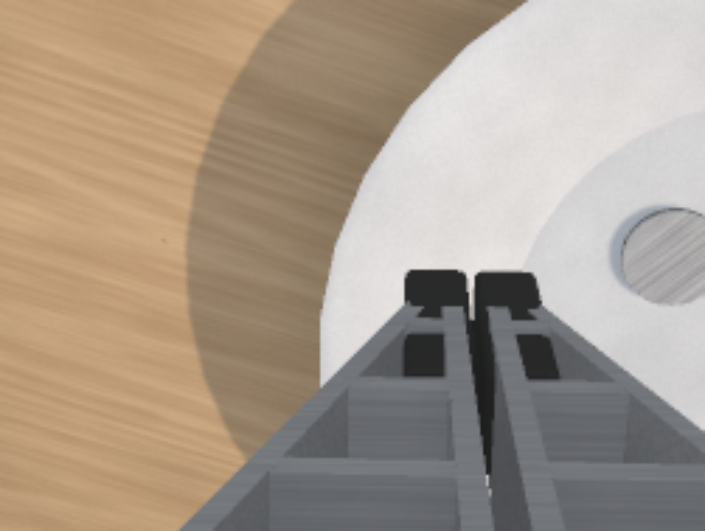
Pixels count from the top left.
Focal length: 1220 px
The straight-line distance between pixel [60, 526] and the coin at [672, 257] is 18.1cm.
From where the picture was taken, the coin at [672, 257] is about 29.1cm away.
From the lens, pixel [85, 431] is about 33.1cm away.
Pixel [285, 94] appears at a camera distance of 28.7cm.
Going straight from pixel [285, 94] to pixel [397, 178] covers 3.6cm.
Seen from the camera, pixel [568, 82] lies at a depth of 26.7cm.
